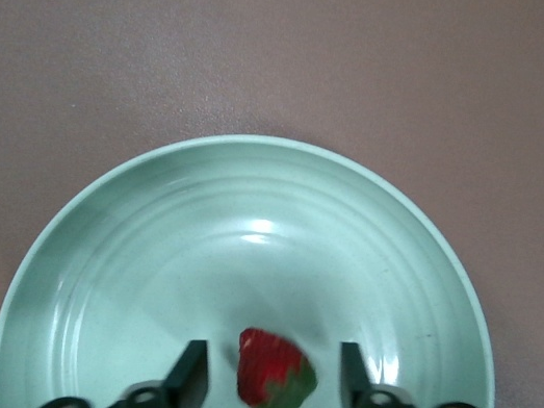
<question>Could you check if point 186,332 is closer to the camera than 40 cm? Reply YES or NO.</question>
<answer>YES</answer>
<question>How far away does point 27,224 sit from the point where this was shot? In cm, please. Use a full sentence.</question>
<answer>The camera sees point 27,224 at a depth of 19.1 cm.</answer>
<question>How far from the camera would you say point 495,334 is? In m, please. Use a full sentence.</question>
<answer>Seen from the camera, point 495,334 lies at a depth of 0.172 m.</answer>
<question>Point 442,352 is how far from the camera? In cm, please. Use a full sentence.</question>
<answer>The range from the camera to point 442,352 is 16.0 cm.</answer>
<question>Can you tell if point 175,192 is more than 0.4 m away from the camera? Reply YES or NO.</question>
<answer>NO</answer>
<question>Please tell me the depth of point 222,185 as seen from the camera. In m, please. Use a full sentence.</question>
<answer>The distance from the camera to point 222,185 is 0.174 m.</answer>
